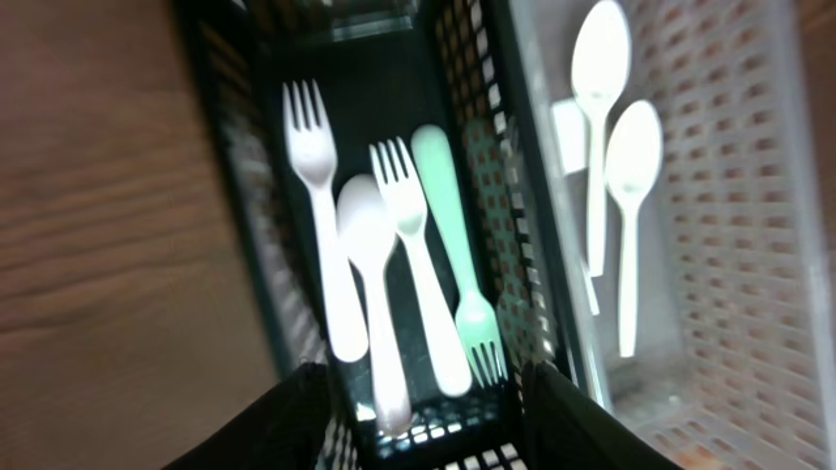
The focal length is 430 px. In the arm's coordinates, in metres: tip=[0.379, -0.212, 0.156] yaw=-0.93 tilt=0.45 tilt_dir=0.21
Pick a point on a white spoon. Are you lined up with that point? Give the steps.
White spoon: pixel (370, 287)
Spot straight below the gripper: (365, 279)
Gap right in the picture ≈ 0.003 m
Gap up in the picture ≈ -0.006 m
Picture right, in the arm's axes = (cos(yaw), sin(yaw)) = (cos(-0.93), sin(-0.93)) = (0.598, -0.802)
Picture up, in the arm's axes = (-sin(yaw), cos(yaw)) = (0.802, 0.598)
Move = gap right · picture right + gap up · picture up = 0.003 · (0.598, -0.802) + (-0.006) · (0.802, 0.598) = (-0.003, -0.006) m
Goal = tip + move = (0.379, -0.212) + (-0.003, -0.006) = (0.376, -0.218) m
Distance to move = √((-0.003)² + (-0.006)²) = 0.007 m
Lined up (within 0.02 m)? 0.007 < 0.02, so yes
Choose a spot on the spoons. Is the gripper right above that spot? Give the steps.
Spoons: pixel (634, 153)
Spot straight below the gripper: (365, 279)
Gap right in the picture ≈ 0.172 m
Gap up in the picture ≈ 0.079 m
Picture right, in the arm's axes = (cos(yaw), sin(yaw)) = (cos(-0.93), sin(-0.93)) = (0.598, -0.802)
Picture up, in the arm's axes = (-sin(yaw), cos(yaw)) = (0.802, 0.598)
Move = gap right · picture right + gap up · picture up = 0.172 · (0.598, -0.802) + 0.079 · (0.802, 0.598) = (0.166, -0.091) m
Goal = tip + move = (0.379, -0.212) + (0.166, -0.091) = (0.545, -0.303) m
Distance to move = √(0.166² + (-0.091)²) = 0.189 m
Lined up (within 0.02 m)? 0.189 ≥ 0.02, so no
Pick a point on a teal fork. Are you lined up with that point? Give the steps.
Teal fork: pixel (456, 248)
Spot straight below the gripper: (365, 279)
Gap right in the picture ≈ 0.053 m
Gap up in the picture ≈ 0.018 m
Picture right, in the arm's axes = (cos(yaw), sin(yaw)) = (cos(-0.93), sin(-0.93)) = (0.598, -0.802)
Picture up, in the arm's axes = (-sin(yaw), cos(yaw)) = (0.802, 0.598)
Move = gap right · picture right + gap up · picture up = 0.053 · (0.598, -0.802) + 0.018 · (0.802, 0.598) = (0.046, -0.032) m
Goal = tip + move = (0.379, -0.212) + (0.046, -0.032) = (0.425, -0.244) m
Distance to move = √(0.046² + (-0.032)²) = 0.056 m
Lined up (within 0.02 m)? 0.056 ≥ 0.02, so no
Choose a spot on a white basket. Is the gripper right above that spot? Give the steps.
White basket: pixel (732, 261)
Spot straight below the gripper: (365, 279)
Gap right in the picture ≈ 0.211 m
Gap up in the picture ≈ 0.012 m
Picture right, in the arm's axes = (cos(yaw), sin(yaw)) = (cos(-0.93), sin(-0.93)) = (0.598, -0.802)
Picture up, in the arm's axes = (-sin(yaw), cos(yaw)) = (0.802, 0.598)
Move = gap right · picture right + gap up · picture up = 0.211 · (0.598, -0.802) + 0.012 · (0.802, 0.598) = (0.136, -0.162) m
Goal = tip + move = (0.379, -0.212) + (0.136, -0.162) = (0.515, -0.374) m
Distance to move = √(0.136² + (-0.162)²) = 0.212 m
Lined up (within 0.02 m)? 0.212 ≥ 0.02, so no
